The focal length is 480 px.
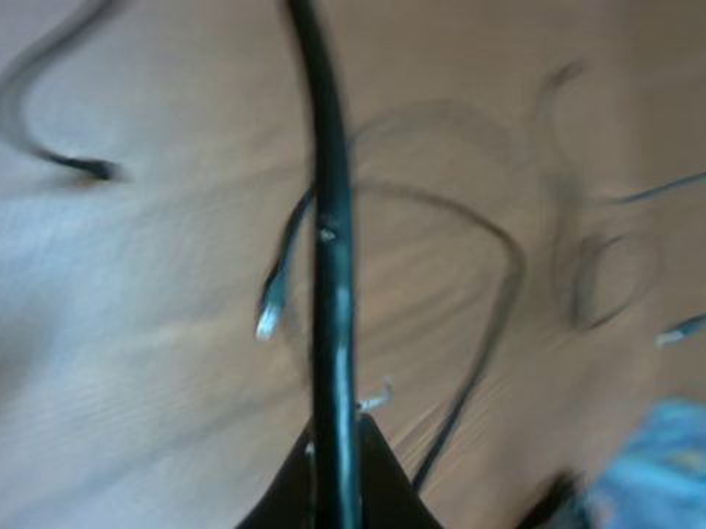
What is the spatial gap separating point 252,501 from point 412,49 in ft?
1.41

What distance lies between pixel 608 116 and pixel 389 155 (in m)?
0.52

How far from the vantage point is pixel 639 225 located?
0.85 metres

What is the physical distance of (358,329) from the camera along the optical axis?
1.377ft

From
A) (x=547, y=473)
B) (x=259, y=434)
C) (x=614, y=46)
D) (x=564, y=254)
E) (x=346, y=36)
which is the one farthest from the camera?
(x=614, y=46)

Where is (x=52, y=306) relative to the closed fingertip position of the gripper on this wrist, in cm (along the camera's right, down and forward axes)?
(-17.0, -1.0, 17.5)

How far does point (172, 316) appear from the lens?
315 millimetres

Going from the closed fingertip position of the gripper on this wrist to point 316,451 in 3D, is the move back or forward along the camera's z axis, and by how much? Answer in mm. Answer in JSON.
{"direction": "back", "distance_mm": 28}

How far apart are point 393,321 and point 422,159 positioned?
165 mm

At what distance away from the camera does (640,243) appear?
85.3 centimetres

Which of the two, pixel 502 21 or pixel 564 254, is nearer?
pixel 502 21

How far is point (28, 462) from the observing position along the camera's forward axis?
0.26 m

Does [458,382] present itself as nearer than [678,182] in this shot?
Yes

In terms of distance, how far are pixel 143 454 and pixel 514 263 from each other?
45.1 cm

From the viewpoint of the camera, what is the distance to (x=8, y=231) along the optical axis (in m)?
0.26

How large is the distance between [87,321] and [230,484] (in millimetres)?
153

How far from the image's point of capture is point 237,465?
342 mm

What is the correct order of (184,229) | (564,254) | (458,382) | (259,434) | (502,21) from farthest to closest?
(564,254)
(502,21)
(458,382)
(259,434)
(184,229)

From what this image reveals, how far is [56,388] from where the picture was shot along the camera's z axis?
0.27 m

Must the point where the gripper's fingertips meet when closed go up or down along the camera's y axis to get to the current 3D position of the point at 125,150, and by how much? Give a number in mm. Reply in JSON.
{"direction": "up", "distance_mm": 106}

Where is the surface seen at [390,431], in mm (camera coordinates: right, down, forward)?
(35, 155, 442)

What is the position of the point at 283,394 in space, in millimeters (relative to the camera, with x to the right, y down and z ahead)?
(-54, 101, 369)

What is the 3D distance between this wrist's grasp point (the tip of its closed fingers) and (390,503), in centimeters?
3.6

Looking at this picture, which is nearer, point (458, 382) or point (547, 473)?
point (458, 382)

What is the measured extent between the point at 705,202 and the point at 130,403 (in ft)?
3.05

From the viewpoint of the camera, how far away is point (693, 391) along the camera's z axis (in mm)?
894

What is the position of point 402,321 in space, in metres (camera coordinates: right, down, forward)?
(0.047, 0.054, 0.456)
